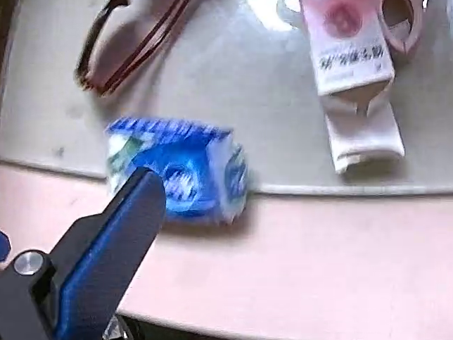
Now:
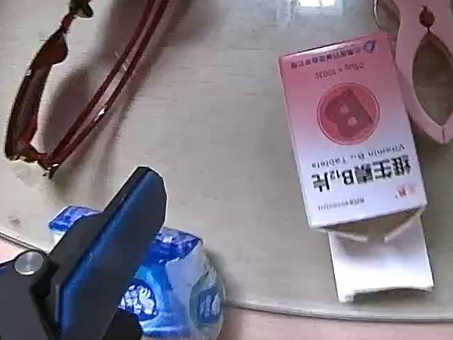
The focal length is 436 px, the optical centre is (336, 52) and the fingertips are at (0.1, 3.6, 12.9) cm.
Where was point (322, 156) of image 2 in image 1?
[327, 47]
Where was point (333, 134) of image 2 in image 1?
[333, 33]
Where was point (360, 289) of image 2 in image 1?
[350, 154]
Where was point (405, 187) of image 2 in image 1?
[380, 65]
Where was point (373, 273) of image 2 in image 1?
[359, 147]
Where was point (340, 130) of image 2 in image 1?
[338, 30]
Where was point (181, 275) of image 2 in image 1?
[217, 154]
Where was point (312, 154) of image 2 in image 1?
[320, 46]
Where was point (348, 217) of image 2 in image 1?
[343, 86]
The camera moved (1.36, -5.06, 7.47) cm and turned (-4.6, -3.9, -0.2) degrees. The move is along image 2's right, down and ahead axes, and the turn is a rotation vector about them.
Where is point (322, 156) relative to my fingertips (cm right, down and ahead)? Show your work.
Same point in image 1: (327, 47)
Lens distortion: small
With the camera's turn undone = (327, 47) rotated by (4.6, 3.9, 0.2) degrees = (357, 12)
Shift in y = 12 - 156 = -144 px
Pixels from centre = 12 - 52 = -40 px
Depth = (focal length * move down - pixels from centre * move ahead) / shift = (436 * (-5.06) - (-40) * 7.47) / (-144) = (-2206.16 - (-298.8)) / (-144) = -1907.36 / (-144) = 13.2 cm
Right of the camera = (x - centre x) * depth / focal length = (322 - 336) * 13.2 / 436 = -0.4 cm
Down from the camera = (y - centre y) * depth / focal length = (156 - 52) * 13.2 / 436 = 3.1 cm
Offset = (right, down, depth) - fingertips = (-0.4, 3.1, 13.2) - (0.1, 3.6, 12.9) = (-0.5, -0.5, 0.3) cm
Would closing now pinch that exact spot? yes
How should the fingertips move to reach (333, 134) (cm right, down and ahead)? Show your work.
Same point in image 1: (333, 33)
Lens distortion: small
With the camera's turn undone = (333, 33) rotated by (4.6, 3.9, 0.2) degrees = (363, -2)
Shift in y = -2 - 134 = -136 px
Pixels from centre = -2 - 52 = -54 px
Depth = (focal length * move down - pixels from centre * move ahead) / shift = (436 * (-5.06) - (-54) * 7.47) / (-136) = (-2206.16 - (-403.38)) / (-136) = -1802.78 / (-136) = 13.3 cm
Right of the camera = (x - centre x) * depth / focal length = (333 - 336) * 13.3 / 436 = -0.1 cm
Down from the camera = (y - centre y) * depth / focal length = (134 - 52) * 13.3 / 436 = 2.5 cm
Offset = (right, down, depth) - fingertips = (-0.1, 2.5, 13.3) - (0.1, 3.6, 12.9) = (-0.2, -1.1, 0.4) cm
Would closing now pinch that exact spot? maybe
